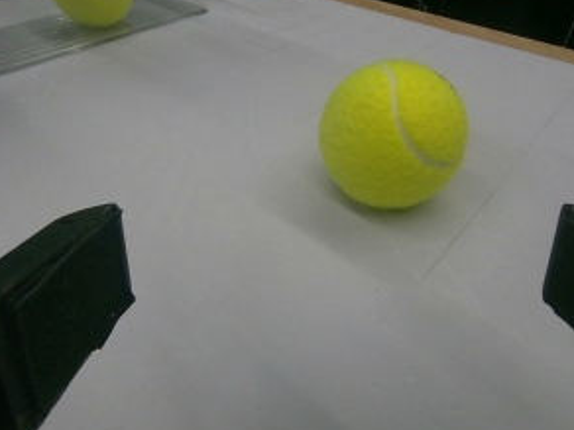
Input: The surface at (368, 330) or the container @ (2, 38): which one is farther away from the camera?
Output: The container @ (2, 38).
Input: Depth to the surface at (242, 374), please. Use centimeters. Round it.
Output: Roughly 14 cm.
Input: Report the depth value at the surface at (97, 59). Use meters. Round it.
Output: Roughly 0.33 m.
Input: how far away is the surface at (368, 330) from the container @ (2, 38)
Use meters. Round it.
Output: Roughly 0.33 m.
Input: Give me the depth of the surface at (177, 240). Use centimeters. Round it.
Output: Roughly 19 cm.
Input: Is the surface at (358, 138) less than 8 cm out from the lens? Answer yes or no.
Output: No.
